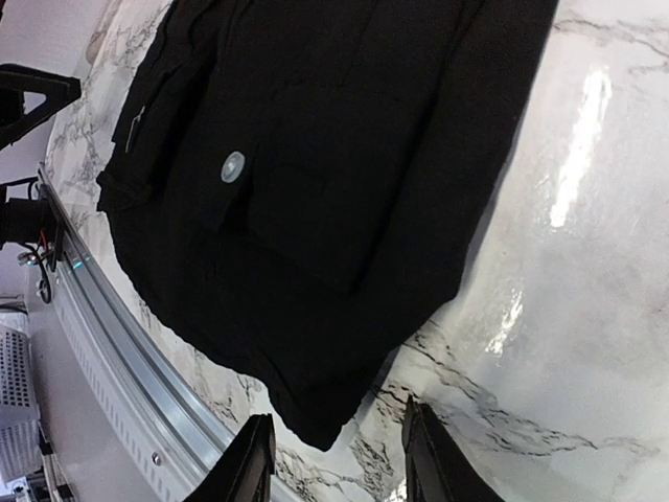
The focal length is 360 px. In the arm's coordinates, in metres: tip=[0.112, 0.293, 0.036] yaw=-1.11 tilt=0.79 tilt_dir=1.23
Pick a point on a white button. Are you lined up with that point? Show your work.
White button: at (233, 166)
Spot straight below the gripper: (363, 410)
Offset right in the picture ≈ -0.037 m
Offset up in the picture ≈ 0.082 m
Picture right, in the arm's axes = (cos(yaw), sin(yaw)) = (cos(-1.11), sin(-1.11)) = (0.445, -0.896)
Picture up, in the arm's axes = (-sin(yaw), cos(yaw)) = (0.896, 0.445)
Move = offset right × picture right + offset up × picture up = -0.037 × (0.445, -0.896) + 0.082 × (0.896, 0.445) = (0.057, 0.070) m
Goal = tip + move = (0.112, 0.293) + (0.057, 0.070) = (0.169, 0.363) m
Length of the move = √(0.057² + 0.070²) = 0.090 m
Lined up (within 0.02 m)? 0.090 ≥ 0.02, so no
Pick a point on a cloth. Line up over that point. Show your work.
Cloth: at (370, 114)
Spot straight below the gripper: (363, 410)
Offset right in the picture ≈ 0.015 m
Offset up in the picture ≈ 0.088 m
Picture right, in the arm's axes = (cos(yaw), sin(yaw)) = (cos(-1.11), sin(-1.11)) = (0.445, -0.896)
Picture up, in the arm's axes = (-sin(yaw), cos(yaw)) = (0.896, 0.445)
Move = offset right × picture right + offset up × picture up = 0.015 × (0.445, -0.896) + 0.088 × (0.896, 0.445) = (0.086, 0.026) m
Goal = tip + move = (0.112, 0.293) + (0.086, 0.026) = (0.198, 0.319) m
Length of the move = √(0.086² + 0.026²) = 0.090 m
Lined up before moving (within 0.02 m)? 0.090 ≥ 0.02, so no
